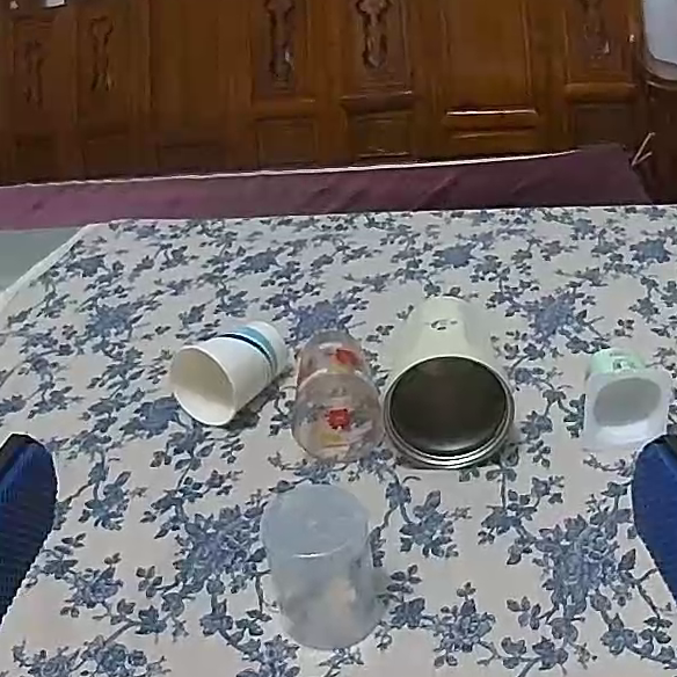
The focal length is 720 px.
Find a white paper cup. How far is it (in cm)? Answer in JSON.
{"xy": [216, 377], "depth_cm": 55.6}
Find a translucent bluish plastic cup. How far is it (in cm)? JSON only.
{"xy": [312, 529], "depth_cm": 34.3}
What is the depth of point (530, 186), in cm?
133.3
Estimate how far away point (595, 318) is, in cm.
65.4
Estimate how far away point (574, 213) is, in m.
0.898
